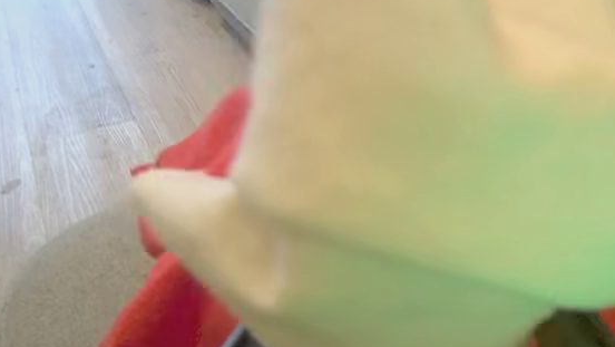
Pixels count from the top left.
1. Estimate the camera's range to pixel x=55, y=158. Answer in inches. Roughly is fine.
41 inches
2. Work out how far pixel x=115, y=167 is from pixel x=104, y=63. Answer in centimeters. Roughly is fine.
44 centimeters
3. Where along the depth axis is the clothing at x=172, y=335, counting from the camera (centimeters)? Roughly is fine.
16 centimeters
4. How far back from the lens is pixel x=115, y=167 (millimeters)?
1004 millimeters
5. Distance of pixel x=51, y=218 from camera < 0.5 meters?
no
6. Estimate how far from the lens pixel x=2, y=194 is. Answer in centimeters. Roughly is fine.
97 centimeters
